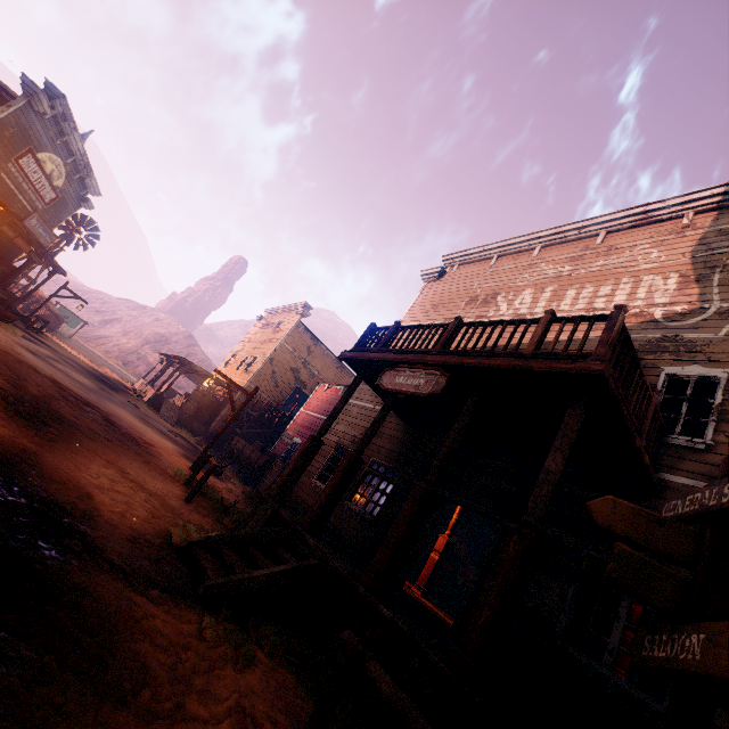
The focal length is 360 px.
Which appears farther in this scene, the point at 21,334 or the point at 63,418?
the point at 21,334

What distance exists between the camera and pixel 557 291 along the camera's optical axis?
10766 mm

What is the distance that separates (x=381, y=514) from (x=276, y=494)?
2960mm

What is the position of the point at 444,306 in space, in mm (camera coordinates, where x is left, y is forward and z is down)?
(-3117, 14148, -2233)

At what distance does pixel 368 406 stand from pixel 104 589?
10070 millimetres

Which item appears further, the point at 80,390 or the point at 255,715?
the point at 80,390

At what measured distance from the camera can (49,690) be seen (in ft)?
6.77

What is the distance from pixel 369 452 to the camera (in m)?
11.3

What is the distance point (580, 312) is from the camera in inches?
380

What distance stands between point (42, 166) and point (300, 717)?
2506cm

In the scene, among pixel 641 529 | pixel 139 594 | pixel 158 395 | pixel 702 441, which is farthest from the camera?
pixel 158 395

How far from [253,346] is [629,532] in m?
31.2

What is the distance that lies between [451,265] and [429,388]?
11.1 m

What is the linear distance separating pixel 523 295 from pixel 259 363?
2048cm

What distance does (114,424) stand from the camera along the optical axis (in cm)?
1066

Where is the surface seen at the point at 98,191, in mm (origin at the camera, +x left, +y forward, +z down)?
(16897, 23156, -10963)

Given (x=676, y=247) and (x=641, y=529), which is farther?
(x=676, y=247)

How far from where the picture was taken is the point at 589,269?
10508mm

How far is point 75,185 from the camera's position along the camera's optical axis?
840 inches

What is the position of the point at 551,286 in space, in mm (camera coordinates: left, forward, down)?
(-5675, 11039, -2363)

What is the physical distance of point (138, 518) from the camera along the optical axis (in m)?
5.17

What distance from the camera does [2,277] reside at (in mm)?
19828

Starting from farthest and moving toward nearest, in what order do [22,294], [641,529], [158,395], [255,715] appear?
[22,294] > [158,395] > [255,715] > [641,529]
